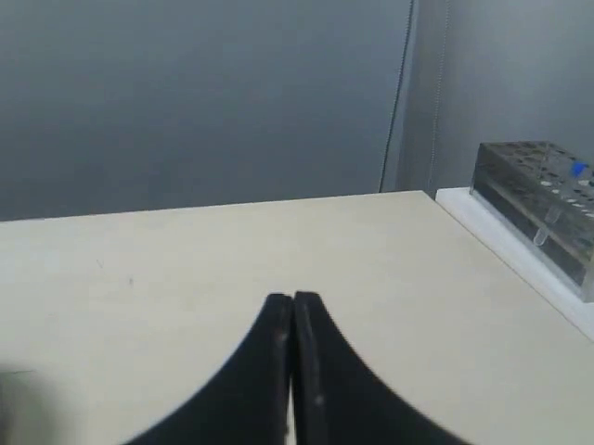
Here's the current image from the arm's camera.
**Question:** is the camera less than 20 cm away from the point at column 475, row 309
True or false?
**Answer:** false

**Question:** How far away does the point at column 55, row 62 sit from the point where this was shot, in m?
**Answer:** 0.729 m

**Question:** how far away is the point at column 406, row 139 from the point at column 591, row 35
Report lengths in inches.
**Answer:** 15.5 in

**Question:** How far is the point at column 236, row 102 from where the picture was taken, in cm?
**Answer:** 85.2 cm

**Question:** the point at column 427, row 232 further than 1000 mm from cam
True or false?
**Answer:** false

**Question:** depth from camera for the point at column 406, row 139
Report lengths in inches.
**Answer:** 40.7 in

